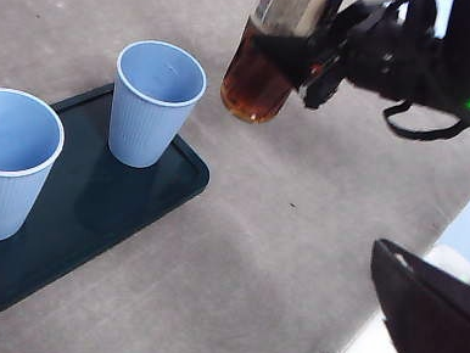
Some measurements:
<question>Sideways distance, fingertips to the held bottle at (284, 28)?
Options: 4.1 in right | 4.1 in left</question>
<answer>4.1 in right</answer>
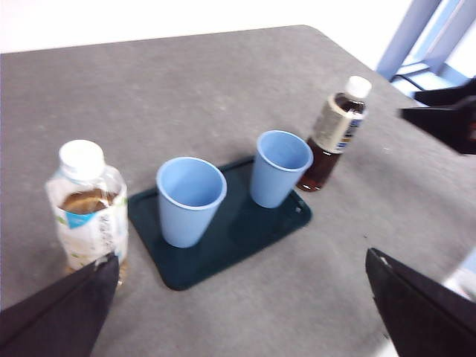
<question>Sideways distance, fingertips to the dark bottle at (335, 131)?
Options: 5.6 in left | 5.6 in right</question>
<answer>5.6 in right</answer>
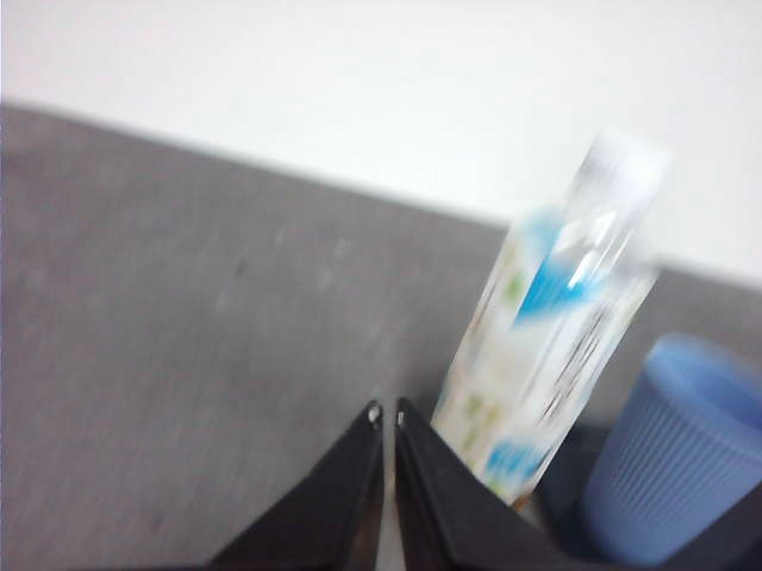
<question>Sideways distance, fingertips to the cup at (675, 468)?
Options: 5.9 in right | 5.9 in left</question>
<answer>5.9 in right</answer>
